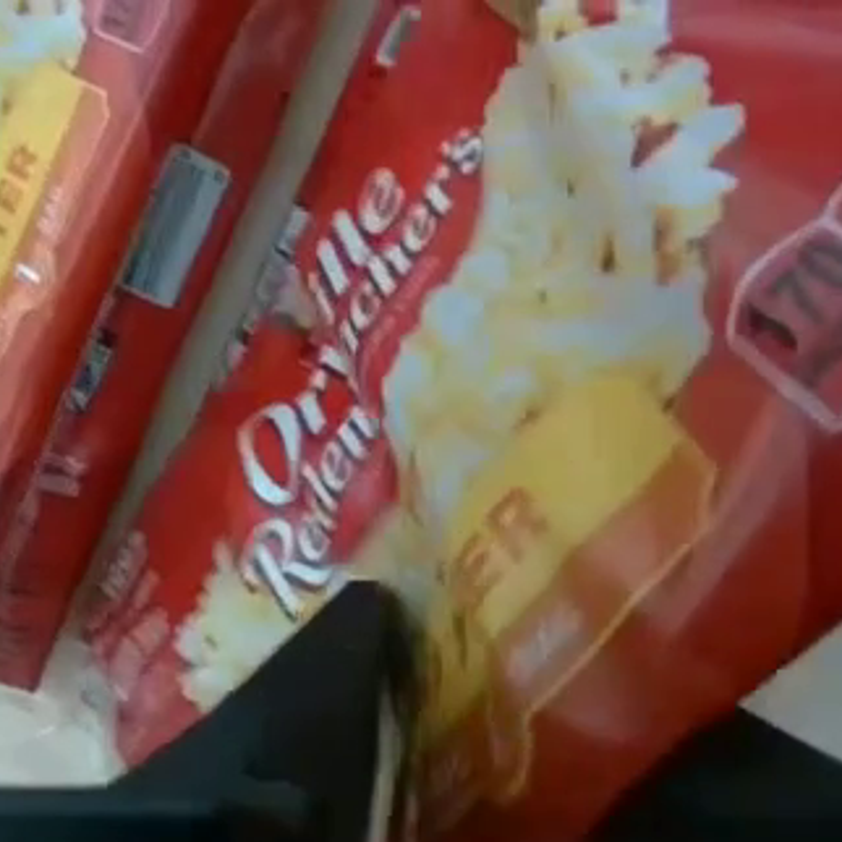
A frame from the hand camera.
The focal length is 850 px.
- Report the depth value at the red popcorn bag located at (733,275). [cm] A rough figure will do.
= 6
- hmm, the barcode located at (192,184)... left of my hand or right?
= left
- side-to-side offset of the red popcorn bag located at (733,275) from fingertips
[cm] A rough figure will do. Use signs: + is left.
= -2
